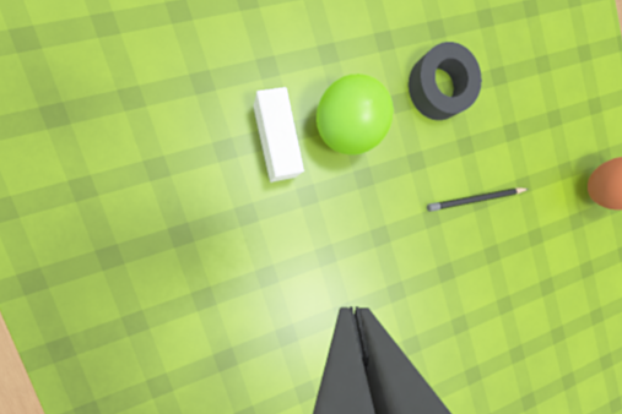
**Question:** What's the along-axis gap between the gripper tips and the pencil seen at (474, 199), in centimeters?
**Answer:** about 19.2 centimeters

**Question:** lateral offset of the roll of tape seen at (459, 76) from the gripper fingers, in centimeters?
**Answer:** right: 12.0 centimeters

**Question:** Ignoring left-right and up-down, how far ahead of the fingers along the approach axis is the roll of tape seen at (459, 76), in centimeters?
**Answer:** about 23.7 centimeters

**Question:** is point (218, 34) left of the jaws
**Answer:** yes

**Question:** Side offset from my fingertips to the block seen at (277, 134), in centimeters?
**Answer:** left: 3.5 centimeters

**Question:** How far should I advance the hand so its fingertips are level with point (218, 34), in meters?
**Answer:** about 0.211 meters

